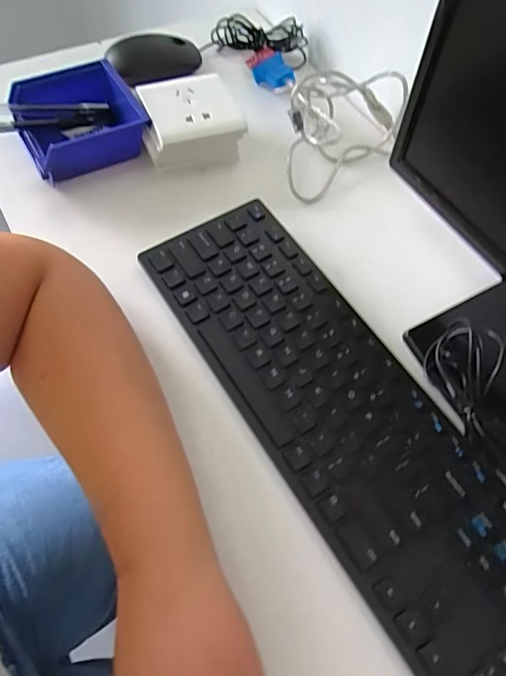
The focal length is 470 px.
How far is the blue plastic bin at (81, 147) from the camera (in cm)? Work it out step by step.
Edges: (21, 139), (139, 101)
Physical span ≈ 12.2 cm
Span in the image = sqrt((139 - 21)^2 + (139 - 101)^2) = 124 px
Distance = focal length * physical span / span in the image = 470 * 12.2 / 124 = 46.2 cm
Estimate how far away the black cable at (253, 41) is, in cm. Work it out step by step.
Edges: (213, 27), (308, 44)
Physical span ≈ 11.4 cm
Span in the image = sqrt((308 - 213)^2 + (44 - 27)^2) = 97 px
Distance = focal length * physical span / span in the image = 470 * 11.4 / 97 = 55.2 cm
